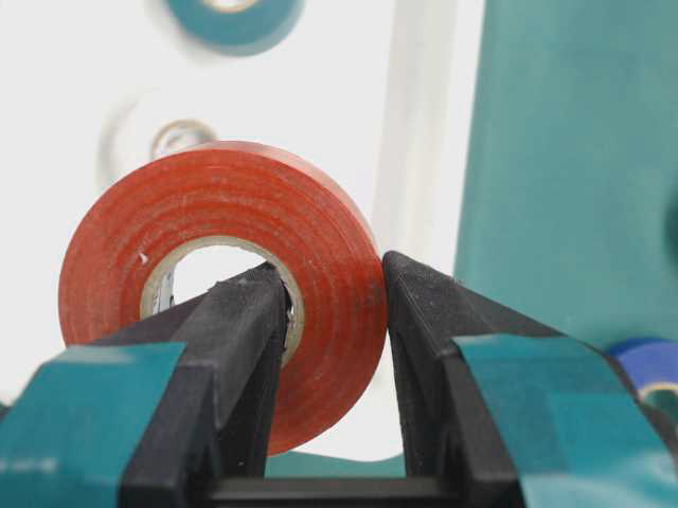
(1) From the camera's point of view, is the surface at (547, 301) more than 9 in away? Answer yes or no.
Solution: yes
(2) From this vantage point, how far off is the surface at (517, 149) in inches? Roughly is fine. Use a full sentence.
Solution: Judging by eye, the surface at (517, 149) is 13 in from the camera.
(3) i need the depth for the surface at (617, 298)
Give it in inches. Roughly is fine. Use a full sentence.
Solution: The range from the camera to the surface at (617, 298) is 13 in.
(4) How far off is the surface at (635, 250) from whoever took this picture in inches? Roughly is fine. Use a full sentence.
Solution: The distance from the camera to the surface at (635, 250) is 13 in.
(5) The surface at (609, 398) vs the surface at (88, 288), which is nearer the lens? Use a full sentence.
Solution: Between the surface at (609, 398) and the surface at (88, 288), the one closer to the camera is the surface at (609, 398).
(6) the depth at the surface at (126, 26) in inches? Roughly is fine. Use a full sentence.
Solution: The camera depth at the surface at (126, 26) is 14 in.
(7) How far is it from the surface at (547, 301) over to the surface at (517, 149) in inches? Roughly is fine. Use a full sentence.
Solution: In the real scene, the surface at (547, 301) and the surface at (517, 149) are separated by 3 in, point to point.
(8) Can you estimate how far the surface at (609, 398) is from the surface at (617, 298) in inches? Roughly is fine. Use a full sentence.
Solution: Measured in 3D, the distance from the surface at (617, 298) to the surface at (609, 398) is 11 in.
